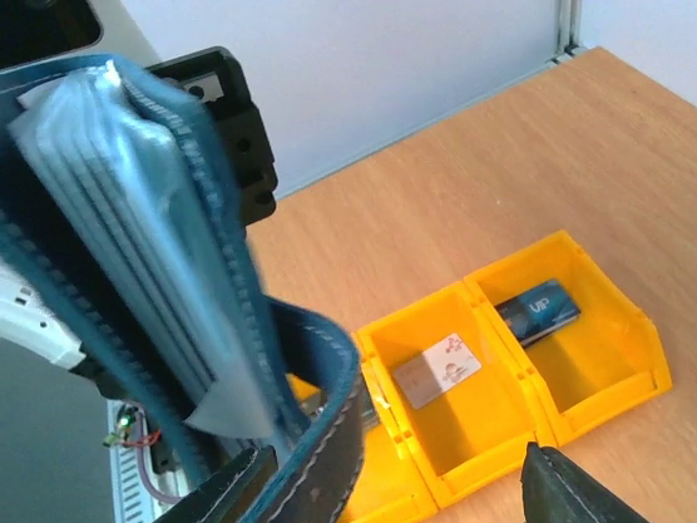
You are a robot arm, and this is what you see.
Q1. What's the camera's distance to the blue card marked VIP? No need to be exact.
A1. 21 inches

Q2. What's the camera's distance to the small yellow bin near [594, 369]? No need to be exact.
A2. 20 inches

Q3. What's the overall length of the small yellow bin near [594, 369]? No need to be exact.
A3. 7 inches

Q4. Does the small yellow bin near [594, 369] measure wider than 2 inches across? (Y/N)
A4. Y

